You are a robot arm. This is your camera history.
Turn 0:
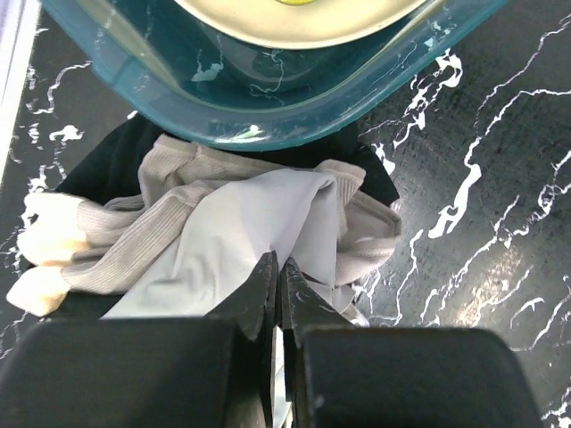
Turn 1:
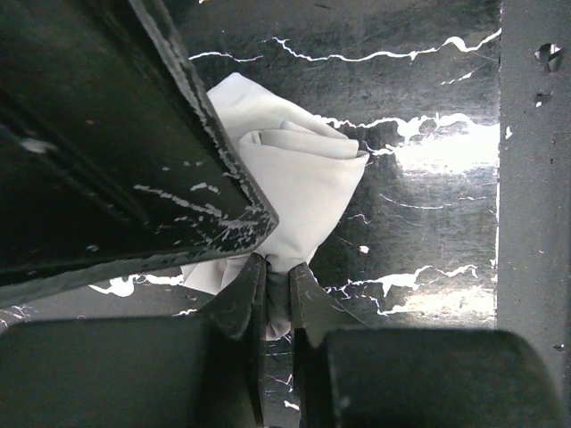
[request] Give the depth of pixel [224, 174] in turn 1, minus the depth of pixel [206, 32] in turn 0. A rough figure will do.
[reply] -0.13 metres.
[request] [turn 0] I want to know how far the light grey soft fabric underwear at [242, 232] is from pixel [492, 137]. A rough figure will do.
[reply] Approx. 0.16 metres.
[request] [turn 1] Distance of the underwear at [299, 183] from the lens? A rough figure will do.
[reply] Approx. 0.12 metres.
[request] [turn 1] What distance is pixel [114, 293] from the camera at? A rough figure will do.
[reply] Approx. 0.18 metres.
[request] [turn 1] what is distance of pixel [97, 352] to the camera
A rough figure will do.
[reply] Approx. 0.03 metres.
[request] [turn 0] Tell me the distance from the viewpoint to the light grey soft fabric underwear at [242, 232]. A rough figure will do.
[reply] Approx. 0.18 metres.
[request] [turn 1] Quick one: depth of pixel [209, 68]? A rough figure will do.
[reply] Approx. 0.16 metres.
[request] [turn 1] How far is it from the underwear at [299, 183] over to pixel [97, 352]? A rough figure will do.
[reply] Approx. 0.09 metres.
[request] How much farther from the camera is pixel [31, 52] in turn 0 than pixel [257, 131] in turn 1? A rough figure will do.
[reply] 0.10 metres.
